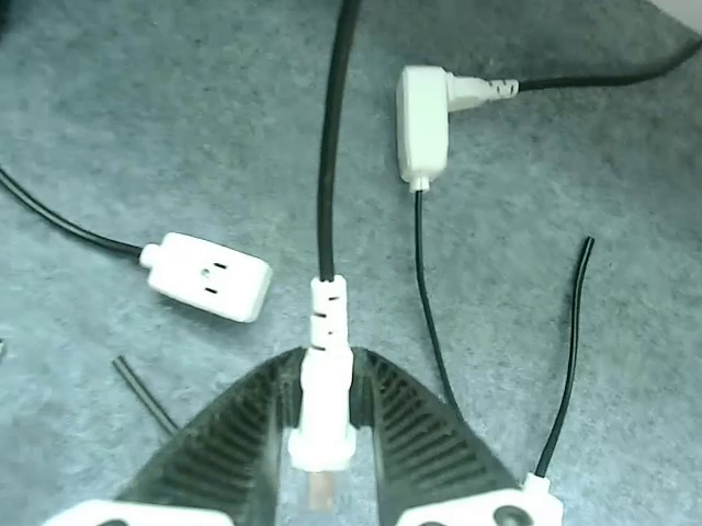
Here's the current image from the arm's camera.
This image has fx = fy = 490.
Operator: Camera-to-white block @ (421, 123) range in centimeters? Return JSON.
Robot: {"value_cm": 23.6}
Operator: Need the white socket @ (207, 275)'s length. Use centimeters. Return JSON.
Robot: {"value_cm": 6.0}
Operator: Judging by the image, how wide do you think the white socket @ (207, 275) is in centimeters? Return JSON.
Robot: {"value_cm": 3.0}
